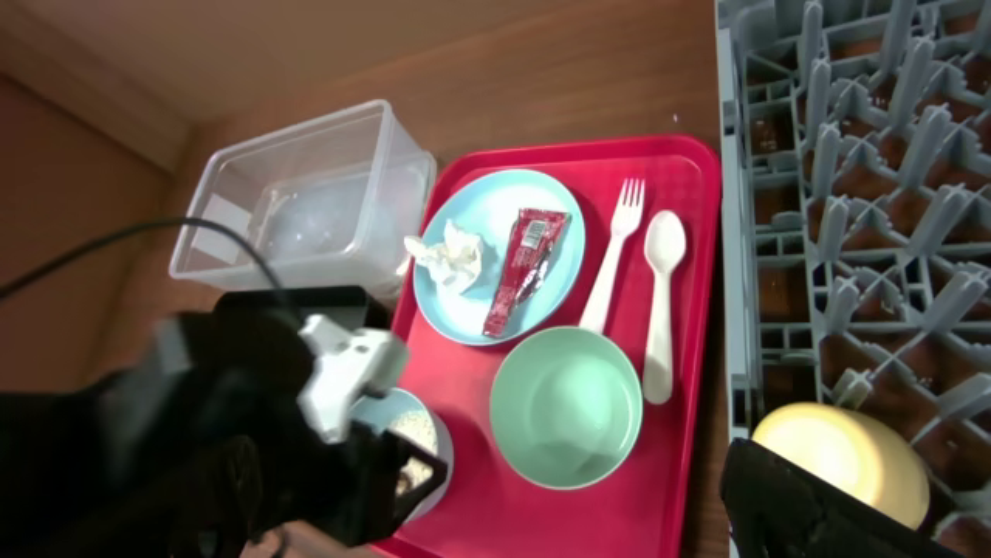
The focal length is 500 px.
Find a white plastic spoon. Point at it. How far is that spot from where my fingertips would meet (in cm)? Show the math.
Where the fingertips would meet: at (489, 461), depth ≈ 9.5 cm
White plastic spoon: at (666, 231), depth ≈ 42.6 cm
Forward = object depth − fingertip depth = 42.6 − 9.5 = 33.1 cm
Right of the fingertips ≈ 15.0 cm
Down from the fingertips ≈ -7.3 cm
Total distance = √(forward² + right² + down²) = √(33.1² + 15.0² + (-7.3)²) = 37.1 cm
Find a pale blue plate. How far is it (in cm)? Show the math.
Pixel: (483, 208)
Opposite edges: (431, 325), (567, 189)
Apparent size = √((567 − 431)² + (325 − 189)²) = 192 px
Actual size ≈ 18.7 cm
Depth = focal length × actual size / apparent size = 500 × 18.7 / 192 = 48.7 cm
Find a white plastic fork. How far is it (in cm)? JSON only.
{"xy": [627, 214], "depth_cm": 45.2}
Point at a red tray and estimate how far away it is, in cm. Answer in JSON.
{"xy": [497, 518], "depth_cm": 41.2}
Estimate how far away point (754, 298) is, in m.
0.336
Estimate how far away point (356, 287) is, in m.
0.538
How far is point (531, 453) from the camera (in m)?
0.399
